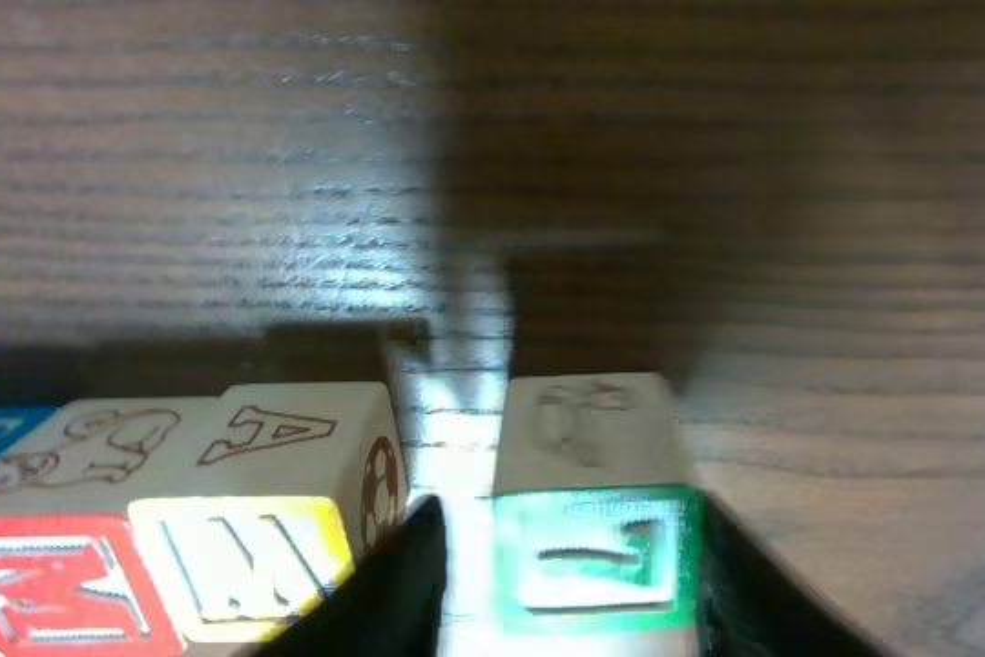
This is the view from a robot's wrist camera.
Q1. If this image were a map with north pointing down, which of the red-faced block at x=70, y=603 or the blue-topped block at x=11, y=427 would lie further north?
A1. the red-faced block

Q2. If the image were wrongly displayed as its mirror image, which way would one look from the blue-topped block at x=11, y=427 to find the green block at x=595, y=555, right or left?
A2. left

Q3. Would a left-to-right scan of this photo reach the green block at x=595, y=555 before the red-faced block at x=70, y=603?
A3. no

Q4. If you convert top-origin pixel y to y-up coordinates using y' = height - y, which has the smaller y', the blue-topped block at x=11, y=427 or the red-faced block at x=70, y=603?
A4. the red-faced block

